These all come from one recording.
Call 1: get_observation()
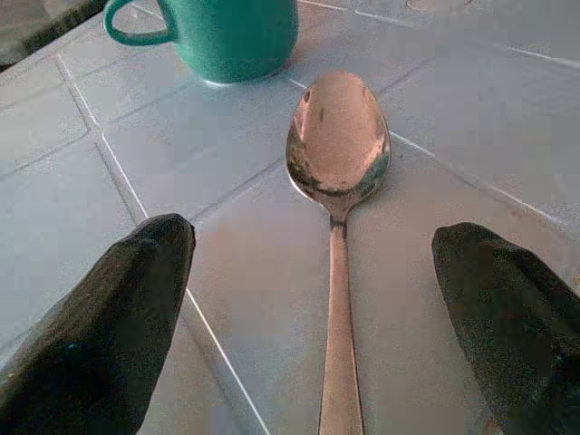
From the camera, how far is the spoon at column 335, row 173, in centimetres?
13.3 centimeters

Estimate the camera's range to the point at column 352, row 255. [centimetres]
11.9 centimeters

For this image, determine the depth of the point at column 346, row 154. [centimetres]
13.4 centimeters

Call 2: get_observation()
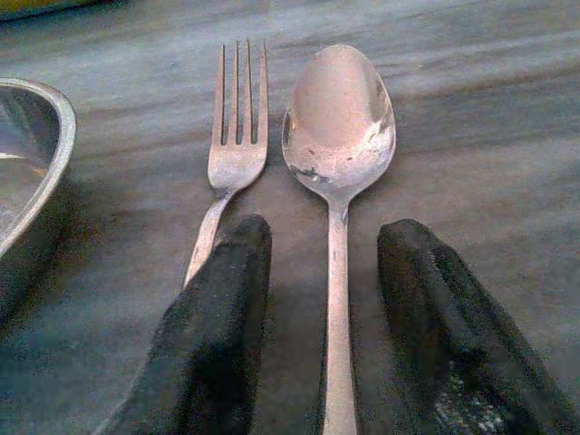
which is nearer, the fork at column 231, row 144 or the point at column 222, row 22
The fork at column 231, row 144

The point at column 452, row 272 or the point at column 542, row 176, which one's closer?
The point at column 452, row 272

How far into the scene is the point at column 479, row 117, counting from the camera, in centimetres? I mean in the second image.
13.6 centimeters

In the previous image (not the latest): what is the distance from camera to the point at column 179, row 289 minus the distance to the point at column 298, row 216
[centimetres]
-4.5 centimeters

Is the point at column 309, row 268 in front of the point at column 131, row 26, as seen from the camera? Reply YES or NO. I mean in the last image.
YES

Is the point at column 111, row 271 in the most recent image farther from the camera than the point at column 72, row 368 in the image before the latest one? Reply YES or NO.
YES

